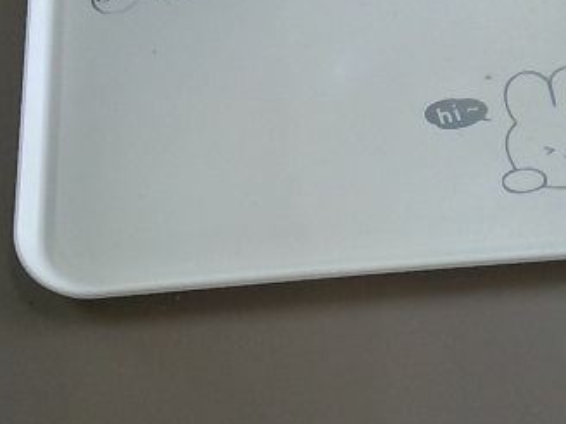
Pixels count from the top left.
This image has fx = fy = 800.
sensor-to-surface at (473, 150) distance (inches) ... 14.6
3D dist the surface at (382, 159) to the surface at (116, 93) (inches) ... 5.2
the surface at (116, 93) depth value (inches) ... 15.4
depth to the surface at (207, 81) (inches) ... 15.5
